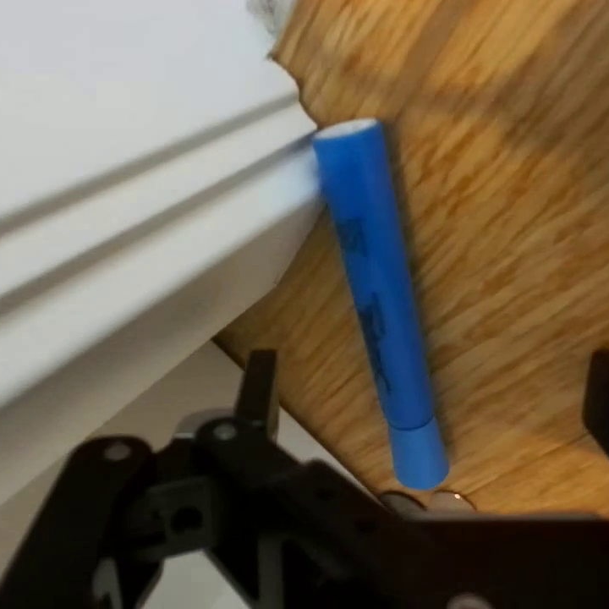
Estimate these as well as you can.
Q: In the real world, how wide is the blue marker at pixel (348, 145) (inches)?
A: 0.6 inches.
